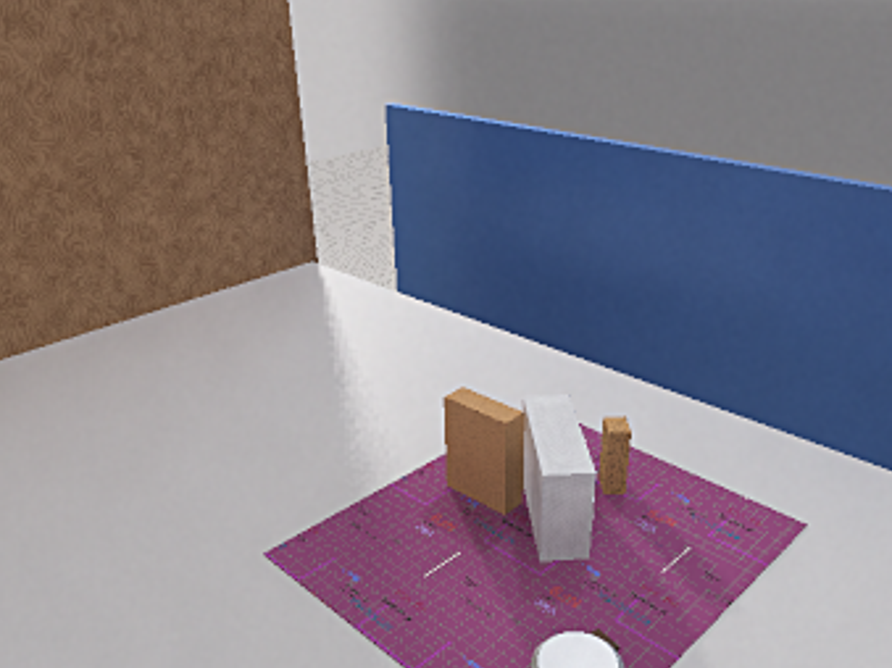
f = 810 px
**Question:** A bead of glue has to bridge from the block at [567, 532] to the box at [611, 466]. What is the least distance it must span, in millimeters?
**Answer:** 33

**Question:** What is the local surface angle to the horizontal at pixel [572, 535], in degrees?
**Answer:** 90

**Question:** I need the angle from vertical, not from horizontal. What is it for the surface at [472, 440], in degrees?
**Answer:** 0

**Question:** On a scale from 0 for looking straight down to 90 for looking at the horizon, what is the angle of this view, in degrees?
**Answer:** 65

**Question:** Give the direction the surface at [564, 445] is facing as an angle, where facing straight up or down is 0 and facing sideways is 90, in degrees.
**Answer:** 0

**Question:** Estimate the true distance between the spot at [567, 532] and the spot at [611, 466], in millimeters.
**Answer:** 113

